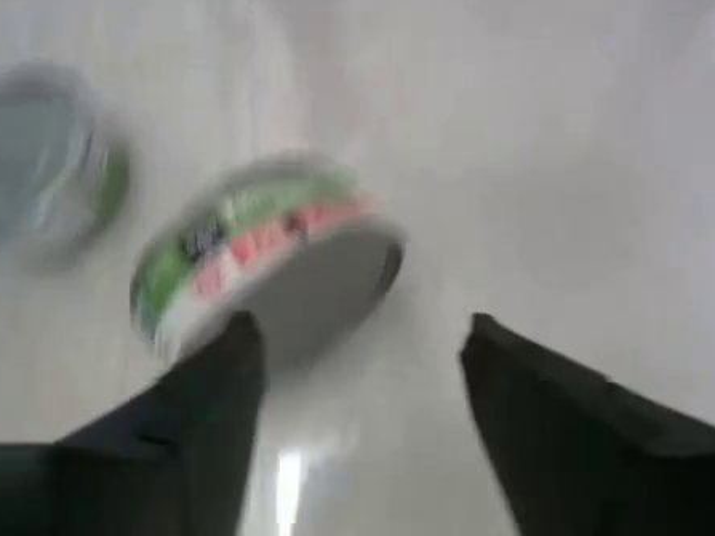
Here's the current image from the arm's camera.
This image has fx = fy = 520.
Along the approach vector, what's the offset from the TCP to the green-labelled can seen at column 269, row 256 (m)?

Roughly 0.028 meters

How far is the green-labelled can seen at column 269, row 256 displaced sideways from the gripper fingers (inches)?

0.8 inches to the left

